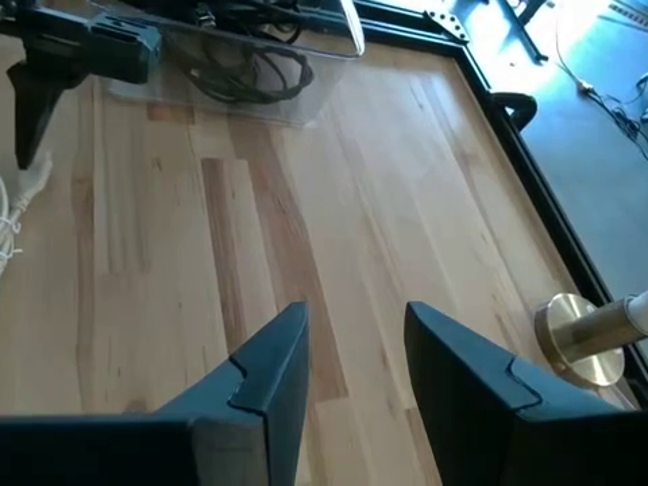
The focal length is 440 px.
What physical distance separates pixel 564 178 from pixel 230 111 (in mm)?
2240

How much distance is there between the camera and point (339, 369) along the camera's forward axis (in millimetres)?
349

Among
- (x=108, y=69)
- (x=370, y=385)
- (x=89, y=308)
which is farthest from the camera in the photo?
(x=370, y=385)

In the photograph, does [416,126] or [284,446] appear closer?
[284,446]

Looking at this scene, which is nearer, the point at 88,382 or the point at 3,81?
the point at 88,382

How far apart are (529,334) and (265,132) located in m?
0.339

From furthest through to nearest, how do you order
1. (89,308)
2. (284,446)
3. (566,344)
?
(566,344), (89,308), (284,446)

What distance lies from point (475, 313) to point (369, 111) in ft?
0.874

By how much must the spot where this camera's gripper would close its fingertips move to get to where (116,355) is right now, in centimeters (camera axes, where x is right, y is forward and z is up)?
(-15.1, 18.5, -5.8)

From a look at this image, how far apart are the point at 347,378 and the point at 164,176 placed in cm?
23.1

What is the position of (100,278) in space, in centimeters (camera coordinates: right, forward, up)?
(-16.2, 31.6, -2.6)

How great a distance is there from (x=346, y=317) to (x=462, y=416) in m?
0.303

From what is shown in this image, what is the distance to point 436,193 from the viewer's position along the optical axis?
49.7 cm

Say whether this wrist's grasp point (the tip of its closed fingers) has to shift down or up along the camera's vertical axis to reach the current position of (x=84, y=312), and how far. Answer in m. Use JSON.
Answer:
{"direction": "down", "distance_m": 0.030}

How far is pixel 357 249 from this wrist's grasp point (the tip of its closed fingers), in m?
0.308

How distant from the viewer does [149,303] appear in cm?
32.0

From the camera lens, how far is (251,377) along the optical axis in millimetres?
67

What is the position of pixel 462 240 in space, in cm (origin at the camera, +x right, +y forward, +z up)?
(15.0, 47.4, 0.2)

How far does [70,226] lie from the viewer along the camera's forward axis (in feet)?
1.071

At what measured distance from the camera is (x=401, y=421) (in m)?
0.346

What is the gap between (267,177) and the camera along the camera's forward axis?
419mm

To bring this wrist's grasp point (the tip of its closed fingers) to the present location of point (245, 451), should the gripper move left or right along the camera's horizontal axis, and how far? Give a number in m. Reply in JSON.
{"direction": "left", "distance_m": 0.019}

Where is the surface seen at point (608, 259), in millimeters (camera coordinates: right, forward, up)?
(1324, 2026, -78)

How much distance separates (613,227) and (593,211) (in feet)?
0.416

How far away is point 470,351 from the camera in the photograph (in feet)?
0.250

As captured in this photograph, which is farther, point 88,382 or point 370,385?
point 370,385

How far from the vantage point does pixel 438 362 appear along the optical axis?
82mm
